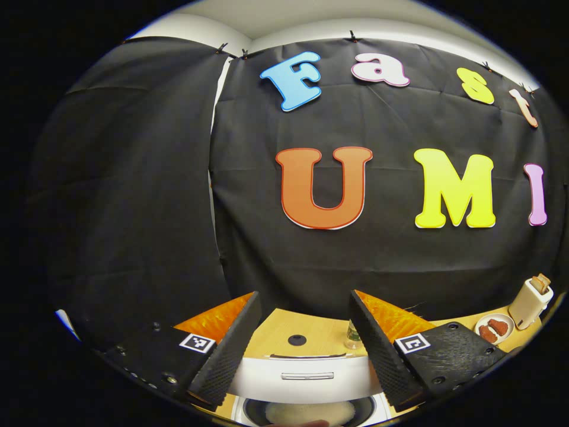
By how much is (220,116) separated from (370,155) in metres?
0.539

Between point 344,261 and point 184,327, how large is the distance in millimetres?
485

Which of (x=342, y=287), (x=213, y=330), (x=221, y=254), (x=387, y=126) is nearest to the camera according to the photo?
(x=213, y=330)

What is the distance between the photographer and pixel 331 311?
0.541m

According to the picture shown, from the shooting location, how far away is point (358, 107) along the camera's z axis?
1.426ft

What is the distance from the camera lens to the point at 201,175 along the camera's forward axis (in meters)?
0.597

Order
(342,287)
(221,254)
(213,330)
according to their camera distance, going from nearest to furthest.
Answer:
1. (213,330)
2. (342,287)
3. (221,254)

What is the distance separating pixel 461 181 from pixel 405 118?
0.882ft

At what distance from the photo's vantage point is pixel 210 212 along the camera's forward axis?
2.088 feet

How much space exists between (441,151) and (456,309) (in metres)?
0.598

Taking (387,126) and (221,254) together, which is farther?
(221,254)

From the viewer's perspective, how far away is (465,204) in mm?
363

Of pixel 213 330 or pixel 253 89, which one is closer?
pixel 213 330

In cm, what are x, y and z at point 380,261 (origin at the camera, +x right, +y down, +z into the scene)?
(26.1, 15.1, 45.9)

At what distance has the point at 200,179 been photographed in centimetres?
59.5

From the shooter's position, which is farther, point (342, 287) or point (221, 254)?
point (221, 254)

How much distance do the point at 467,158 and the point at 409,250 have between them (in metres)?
0.365

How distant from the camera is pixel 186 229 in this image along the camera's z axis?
0.561 m

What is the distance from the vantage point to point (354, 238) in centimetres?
48.3

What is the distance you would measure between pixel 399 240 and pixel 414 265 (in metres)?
0.100

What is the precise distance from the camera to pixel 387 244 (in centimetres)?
44.8

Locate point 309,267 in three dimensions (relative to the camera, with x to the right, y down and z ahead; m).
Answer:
(0.072, 0.182, 0.542)

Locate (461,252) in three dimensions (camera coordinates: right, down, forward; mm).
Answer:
(504, 131, 356)
